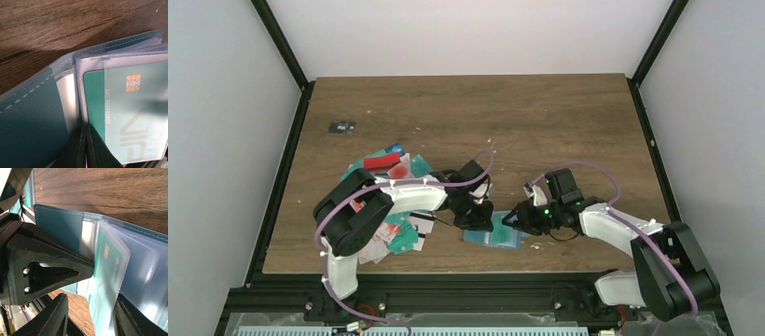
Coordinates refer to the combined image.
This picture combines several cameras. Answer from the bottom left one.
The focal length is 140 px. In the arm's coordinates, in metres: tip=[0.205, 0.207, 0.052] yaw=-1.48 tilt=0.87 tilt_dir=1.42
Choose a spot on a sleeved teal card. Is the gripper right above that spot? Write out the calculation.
Sleeved teal card: at (107, 266)
Where the gripper would land: (103, 294)
Gap right in the picture ≈ -0.001 m
Gap up in the picture ≈ 0.021 m
Picture right, in the arm's axes = (cos(yaw), sin(yaw)) = (cos(-1.48), sin(-1.48)) = (0.091, -0.996)
Picture up, in the arm's axes = (-sin(yaw), cos(yaw)) = (0.996, 0.091)
Move = gap right × picture right + gap up × picture up = -0.001 × (0.091, -0.996) + 0.021 × (0.996, 0.091) = (0.021, 0.003) m
Target = tip + move = (0.205, 0.207) + (0.021, 0.003) = (0.226, 0.210) m
Length of the move = √(0.021² + 0.003²) = 0.021 m
Lined up (within 0.02 m)? 0.021 ≥ 0.02, so no
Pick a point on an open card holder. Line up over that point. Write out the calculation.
Open card holder: at (59, 227)
Where the gripper would land: (103, 294)
Gap right in the picture ≈ -0.063 m
Gap up in the picture ≈ 0.047 m
Picture right, in the arm's axes = (cos(yaw), sin(yaw)) = (cos(-1.48), sin(-1.48)) = (0.091, -0.996)
Picture up, in the arm's axes = (-sin(yaw), cos(yaw)) = (0.996, 0.091)
Move = gap right × picture right + gap up × picture up = -0.063 × (0.091, -0.996) + 0.047 × (0.996, 0.091) = (0.041, 0.067) m
Target = tip + move = (0.205, 0.207) + (0.041, 0.067) = (0.246, 0.274) m
Length of the move = √(0.041² + 0.067²) = 0.079 m
Already lined up (within 0.02 m)? 0.079 ≥ 0.02, so no
